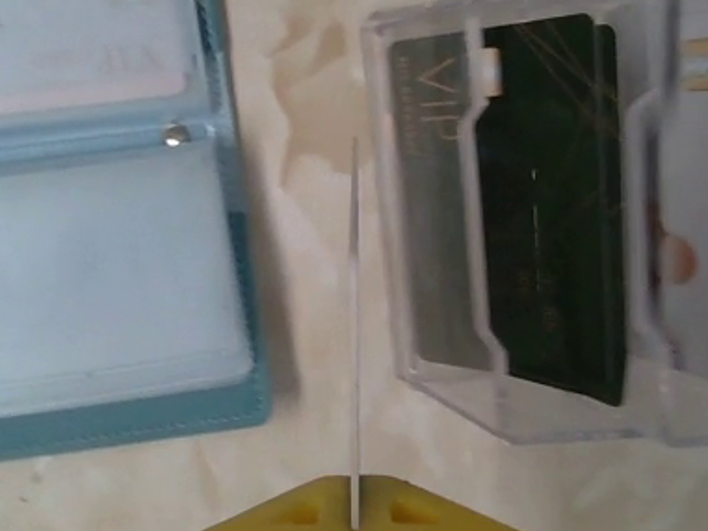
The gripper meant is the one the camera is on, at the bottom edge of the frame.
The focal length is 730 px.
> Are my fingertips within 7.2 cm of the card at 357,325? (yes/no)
no
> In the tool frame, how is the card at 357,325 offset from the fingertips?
right by 0.1 cm, then down by 4.1 cm, then forward by 11.0 cm
